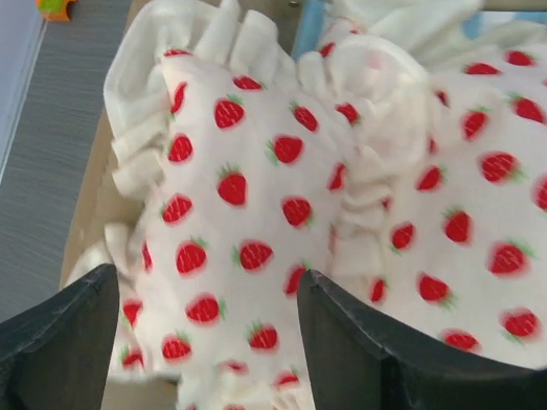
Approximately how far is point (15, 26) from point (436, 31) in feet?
2.001

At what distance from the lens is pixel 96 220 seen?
237mm

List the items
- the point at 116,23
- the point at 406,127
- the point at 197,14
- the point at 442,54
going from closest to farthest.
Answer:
the point at 197,14
the point at 406,127
the point at 442,54
the point at 116,23

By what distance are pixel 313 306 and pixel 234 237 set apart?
0.347 feet

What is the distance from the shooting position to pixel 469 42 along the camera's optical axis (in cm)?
33.0

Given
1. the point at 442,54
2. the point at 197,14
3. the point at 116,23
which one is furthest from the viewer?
the point at 116,23

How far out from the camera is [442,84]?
27.5 centimetres

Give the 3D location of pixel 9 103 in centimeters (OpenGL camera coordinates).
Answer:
(-39.8, 15.5, -64.3)

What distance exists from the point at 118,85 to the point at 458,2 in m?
0.238

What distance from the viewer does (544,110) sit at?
10.02 inches

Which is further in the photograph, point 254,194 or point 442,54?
point 442,54

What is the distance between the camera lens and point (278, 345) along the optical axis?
24.5 centimetres

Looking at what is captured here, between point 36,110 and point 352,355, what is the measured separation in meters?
0.642

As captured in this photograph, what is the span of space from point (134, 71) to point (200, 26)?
46 mm

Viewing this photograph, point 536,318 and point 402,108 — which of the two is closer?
point 536,318

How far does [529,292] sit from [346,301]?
16.7cm

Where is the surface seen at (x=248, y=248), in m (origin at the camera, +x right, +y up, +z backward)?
(-0.013, -0.022, -0.231)

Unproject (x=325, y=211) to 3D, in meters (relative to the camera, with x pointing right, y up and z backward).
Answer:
(0.028, -0.004, -0.254)

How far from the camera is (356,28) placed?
1.160 feet

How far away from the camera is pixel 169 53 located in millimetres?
247

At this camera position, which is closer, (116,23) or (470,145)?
(470,145)

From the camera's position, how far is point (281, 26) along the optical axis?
400mm

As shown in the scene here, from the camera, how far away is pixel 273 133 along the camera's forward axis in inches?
9.47
